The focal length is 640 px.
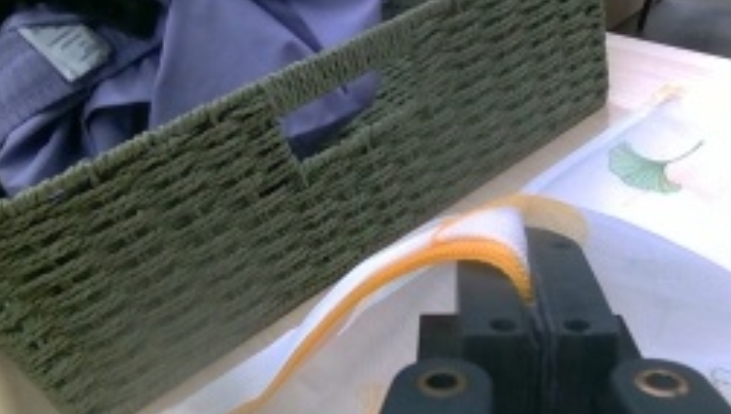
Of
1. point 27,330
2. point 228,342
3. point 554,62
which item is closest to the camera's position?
point 27,330

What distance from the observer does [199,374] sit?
332mm

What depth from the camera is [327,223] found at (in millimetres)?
342

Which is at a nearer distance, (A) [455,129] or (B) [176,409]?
(B) [176,409]

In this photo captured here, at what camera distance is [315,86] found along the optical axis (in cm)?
31.4

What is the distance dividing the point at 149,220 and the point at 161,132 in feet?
0.13

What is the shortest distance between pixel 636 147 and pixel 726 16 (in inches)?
70.25

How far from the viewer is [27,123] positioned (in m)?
0.36

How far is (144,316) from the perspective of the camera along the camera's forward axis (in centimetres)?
31.0

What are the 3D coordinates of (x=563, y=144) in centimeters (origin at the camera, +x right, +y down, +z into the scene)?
(12.9, -4.1, 40.1)

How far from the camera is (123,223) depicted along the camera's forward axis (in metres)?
0.29

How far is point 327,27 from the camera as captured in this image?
1.264 feet

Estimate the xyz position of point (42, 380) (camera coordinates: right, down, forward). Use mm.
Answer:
(-142, 77, 299)

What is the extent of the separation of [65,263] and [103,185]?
0.04 metres

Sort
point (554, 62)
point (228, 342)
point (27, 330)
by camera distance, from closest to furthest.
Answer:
1. point (27, 330)
2. point (228, 342)
3. point (554, 62)

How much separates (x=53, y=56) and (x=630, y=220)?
1.039ft

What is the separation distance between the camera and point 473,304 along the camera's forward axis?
8.7 centimetres

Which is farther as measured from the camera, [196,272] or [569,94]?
[569,94]

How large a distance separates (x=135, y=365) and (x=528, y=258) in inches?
10.32

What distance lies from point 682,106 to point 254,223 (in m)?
0.28

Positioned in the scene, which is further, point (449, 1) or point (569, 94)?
point (569, 94)

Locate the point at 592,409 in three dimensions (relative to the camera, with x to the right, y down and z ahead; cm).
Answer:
(2.8, 2.5, 7.5)

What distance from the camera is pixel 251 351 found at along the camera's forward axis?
0.34 metres
